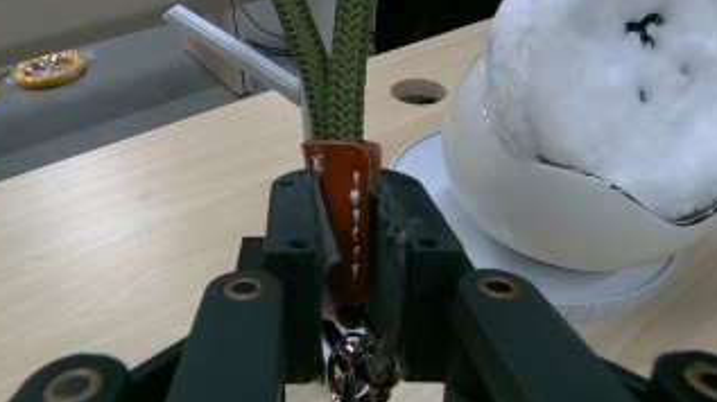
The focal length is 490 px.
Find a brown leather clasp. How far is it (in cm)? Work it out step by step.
Pixel: (342, 163)
Edge pixels: (342, 143), (342, 306)
Apparent size = 306 − 143 = 163 px
Actual size ≈ 3.3 cm
Distance from the camera = focal length × actual size ÷ apparent size = 490 × 3.3 ÷ 163 = 9.9 cm
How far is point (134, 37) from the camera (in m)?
2.24
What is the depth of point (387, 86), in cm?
45.6
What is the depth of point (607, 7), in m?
0.20
